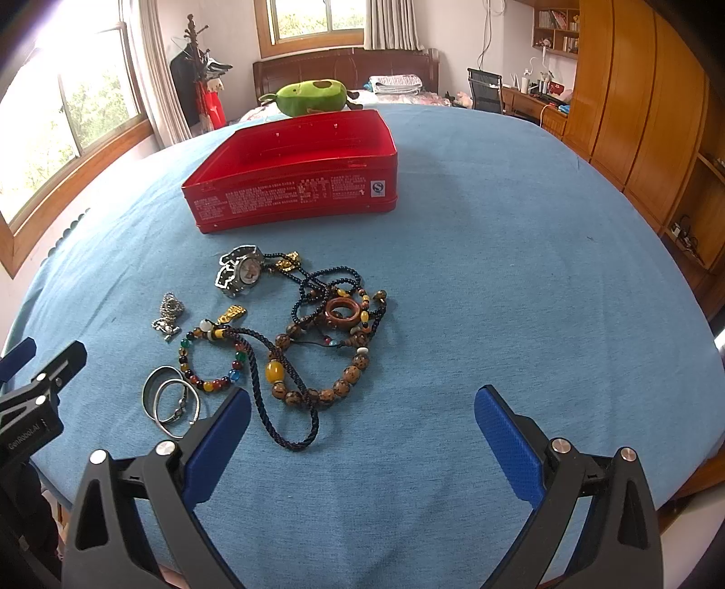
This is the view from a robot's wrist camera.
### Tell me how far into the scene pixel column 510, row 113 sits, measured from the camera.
1.601 m.

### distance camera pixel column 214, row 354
0.202 m.

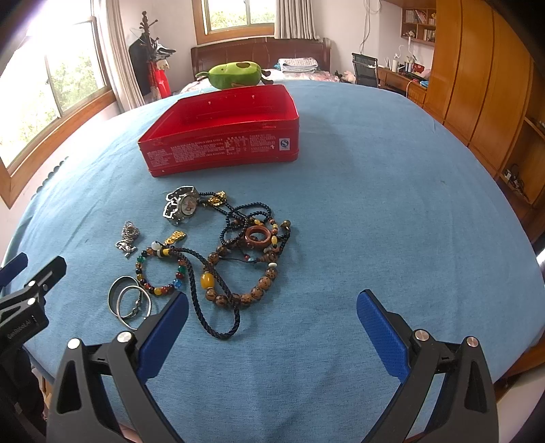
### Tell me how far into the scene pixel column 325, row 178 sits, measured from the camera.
0.276 m.

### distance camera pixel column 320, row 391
0.130 m.

